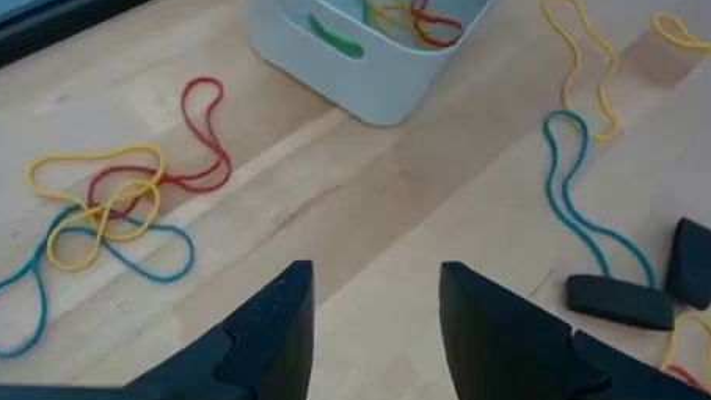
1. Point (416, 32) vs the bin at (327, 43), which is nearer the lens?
The bin at (327, 43).
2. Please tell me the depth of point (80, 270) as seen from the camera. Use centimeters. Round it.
25 centimeters.
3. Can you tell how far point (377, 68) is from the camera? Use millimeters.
286 millimeters.
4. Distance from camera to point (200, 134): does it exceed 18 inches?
No.
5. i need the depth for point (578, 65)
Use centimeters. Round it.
40 centimeters.
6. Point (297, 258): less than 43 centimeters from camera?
Yes.
